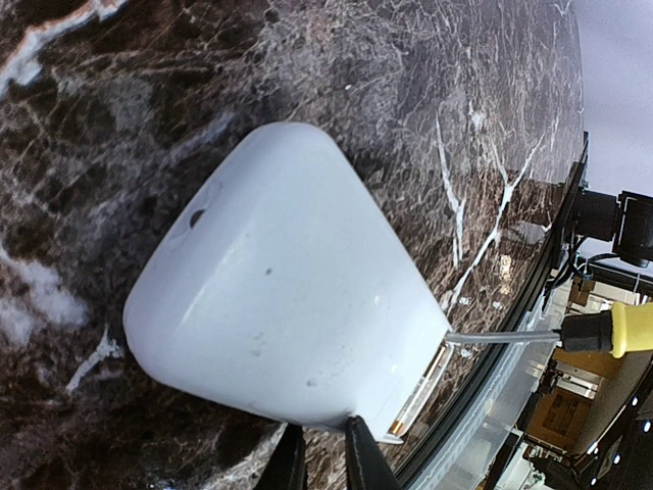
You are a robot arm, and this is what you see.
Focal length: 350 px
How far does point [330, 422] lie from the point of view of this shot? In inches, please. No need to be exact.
3

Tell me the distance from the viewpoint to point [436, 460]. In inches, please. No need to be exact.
9

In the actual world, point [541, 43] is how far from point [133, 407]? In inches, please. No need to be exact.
13

